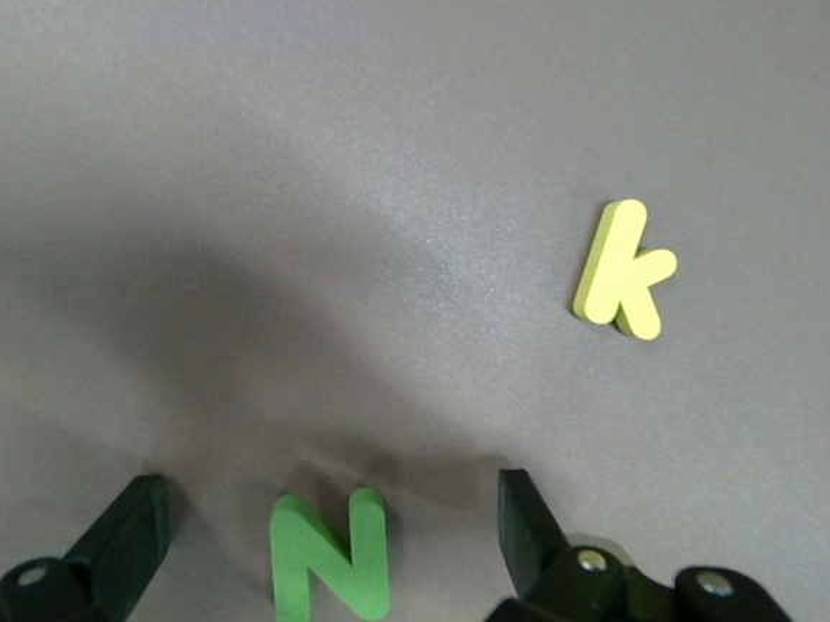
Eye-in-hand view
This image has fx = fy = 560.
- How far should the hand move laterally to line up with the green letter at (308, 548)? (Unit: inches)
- left by 0.2 inches
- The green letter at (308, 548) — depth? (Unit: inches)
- approx. 5.5 inches
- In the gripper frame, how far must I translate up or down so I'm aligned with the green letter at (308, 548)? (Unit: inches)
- down by 0.2 inches
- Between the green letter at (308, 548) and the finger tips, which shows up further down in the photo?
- the green letter at (308, 548)
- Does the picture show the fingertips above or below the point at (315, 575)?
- above
